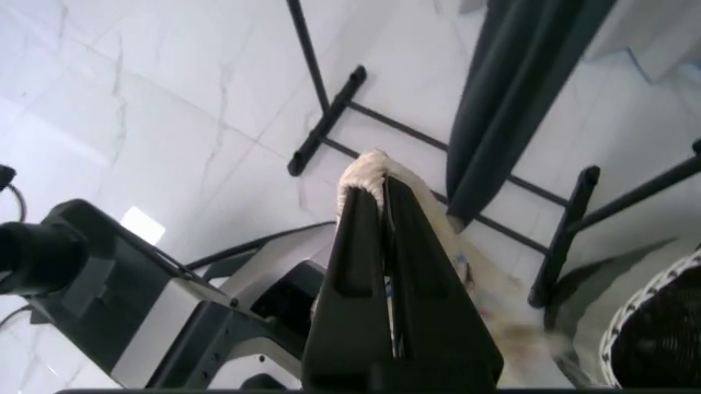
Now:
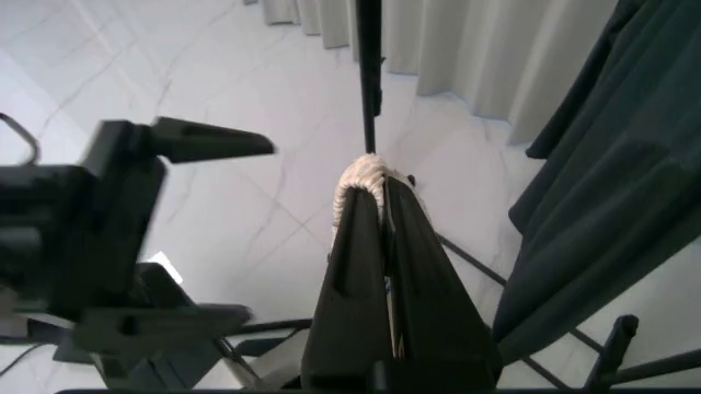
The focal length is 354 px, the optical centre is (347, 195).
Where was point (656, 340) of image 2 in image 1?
[616, 185]
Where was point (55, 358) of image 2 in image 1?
[32, 322]
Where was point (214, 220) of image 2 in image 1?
[160, 155]
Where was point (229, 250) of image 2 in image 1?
[184, 182]
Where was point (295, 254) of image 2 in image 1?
[254, 172]
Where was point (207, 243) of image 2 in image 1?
[159, 180]
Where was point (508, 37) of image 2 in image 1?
out of view
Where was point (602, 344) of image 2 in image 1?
[567, 198]
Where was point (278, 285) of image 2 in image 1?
[243, 206]
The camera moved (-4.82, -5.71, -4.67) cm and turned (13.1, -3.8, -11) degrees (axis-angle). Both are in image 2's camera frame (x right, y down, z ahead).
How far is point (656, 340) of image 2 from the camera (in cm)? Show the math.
Same point in image 1: (616, 185)
Lens distortion: too large to triangulate
Depth by eye ~ 89.3 cm
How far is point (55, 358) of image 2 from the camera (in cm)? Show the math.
Same point in image 1: (32, 322)
Lens distortion: too large to triangulate
Depth by eye ~ 94.0 cm
